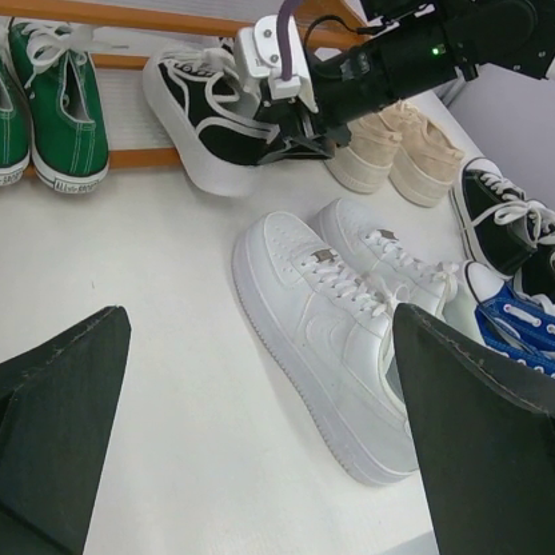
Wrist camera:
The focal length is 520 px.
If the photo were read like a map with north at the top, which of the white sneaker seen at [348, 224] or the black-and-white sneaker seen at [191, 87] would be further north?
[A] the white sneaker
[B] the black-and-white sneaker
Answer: B
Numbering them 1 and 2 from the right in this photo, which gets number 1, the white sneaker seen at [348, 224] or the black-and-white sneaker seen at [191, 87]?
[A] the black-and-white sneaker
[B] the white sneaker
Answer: B
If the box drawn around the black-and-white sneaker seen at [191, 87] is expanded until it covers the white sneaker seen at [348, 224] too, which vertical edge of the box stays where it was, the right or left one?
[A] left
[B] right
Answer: A
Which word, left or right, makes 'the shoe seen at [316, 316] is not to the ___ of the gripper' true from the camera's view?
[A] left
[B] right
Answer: A
